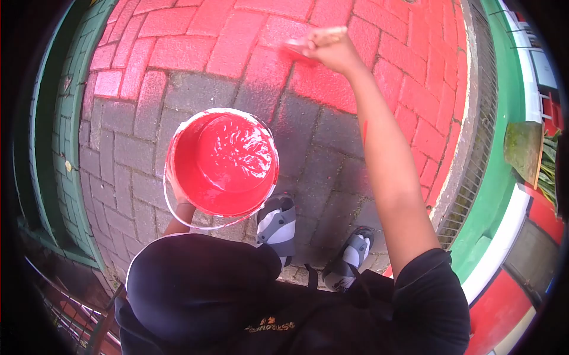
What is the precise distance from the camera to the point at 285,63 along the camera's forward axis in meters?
0.385

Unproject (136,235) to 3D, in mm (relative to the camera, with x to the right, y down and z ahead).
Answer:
(-621, 238, 507)

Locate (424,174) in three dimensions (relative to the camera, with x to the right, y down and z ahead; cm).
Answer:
(48.3, -0.6, 53.4)

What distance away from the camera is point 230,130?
34.6cm

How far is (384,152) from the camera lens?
10.24 inches

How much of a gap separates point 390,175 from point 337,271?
0.439 metres

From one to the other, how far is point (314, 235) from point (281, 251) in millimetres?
128

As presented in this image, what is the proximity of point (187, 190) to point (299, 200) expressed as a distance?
0.310 meters

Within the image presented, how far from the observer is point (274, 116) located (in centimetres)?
42.8

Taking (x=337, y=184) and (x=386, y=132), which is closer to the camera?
(x=386, y=132)

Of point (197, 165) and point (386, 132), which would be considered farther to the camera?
point (197, 165)

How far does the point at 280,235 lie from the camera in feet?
1.566

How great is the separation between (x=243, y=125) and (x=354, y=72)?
0.231 meters

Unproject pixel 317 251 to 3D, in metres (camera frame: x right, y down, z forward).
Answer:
(0.091, 0.257, 0.581)

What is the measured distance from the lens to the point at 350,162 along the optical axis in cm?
48.9

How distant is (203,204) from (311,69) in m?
0.394

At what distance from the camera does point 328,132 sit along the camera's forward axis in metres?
0.457

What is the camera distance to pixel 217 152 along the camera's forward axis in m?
0.358

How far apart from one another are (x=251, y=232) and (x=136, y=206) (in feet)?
1.423

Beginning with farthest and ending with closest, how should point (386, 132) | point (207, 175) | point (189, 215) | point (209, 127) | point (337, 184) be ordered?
point (337, 184)
point (189, 215)
point (207, 175)
point (209, 127)
point (386, 132)

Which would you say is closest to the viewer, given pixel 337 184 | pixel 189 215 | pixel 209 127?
pixel 209 127

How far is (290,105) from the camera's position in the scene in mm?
426
